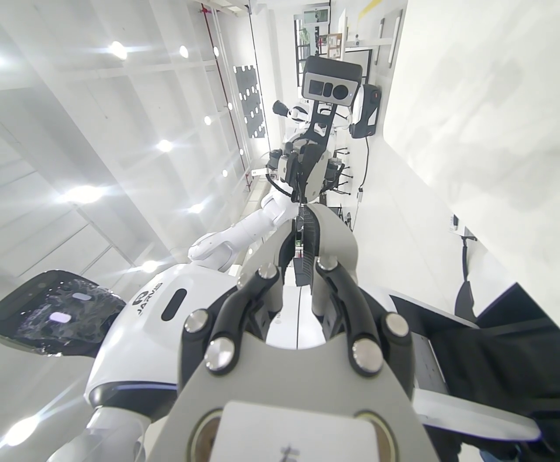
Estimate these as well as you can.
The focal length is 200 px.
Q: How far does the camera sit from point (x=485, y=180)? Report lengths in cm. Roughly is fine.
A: 26
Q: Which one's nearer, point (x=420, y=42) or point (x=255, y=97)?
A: point (x=420, y=42)
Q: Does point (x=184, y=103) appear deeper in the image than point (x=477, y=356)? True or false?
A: True
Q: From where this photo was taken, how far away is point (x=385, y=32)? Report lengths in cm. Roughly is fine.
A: 239
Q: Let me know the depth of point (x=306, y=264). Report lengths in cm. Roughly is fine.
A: 11
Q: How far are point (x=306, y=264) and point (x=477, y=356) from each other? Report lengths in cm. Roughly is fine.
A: 70
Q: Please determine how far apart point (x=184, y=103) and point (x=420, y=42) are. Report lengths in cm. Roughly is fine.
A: 634
